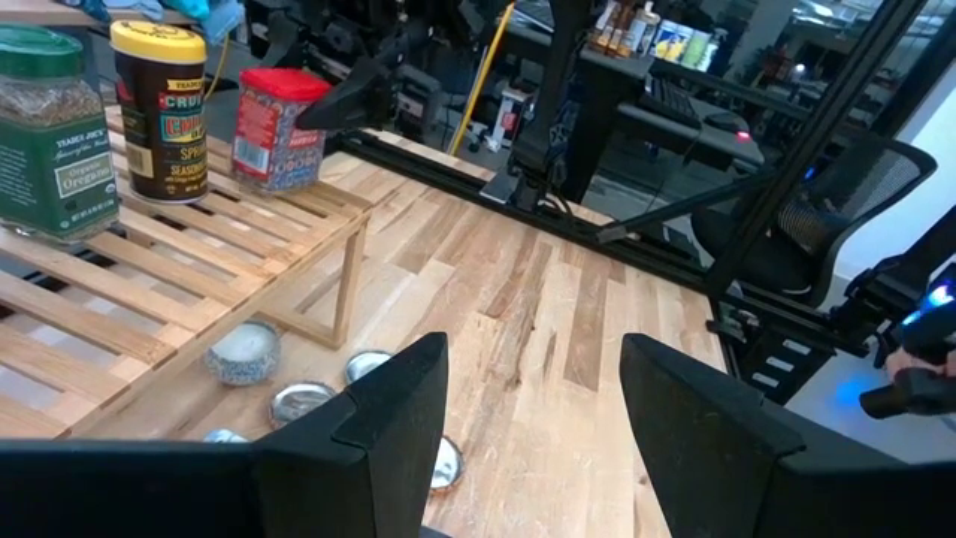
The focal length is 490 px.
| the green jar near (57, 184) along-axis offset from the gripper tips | 16.0 centimeters. |
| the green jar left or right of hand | Left. |
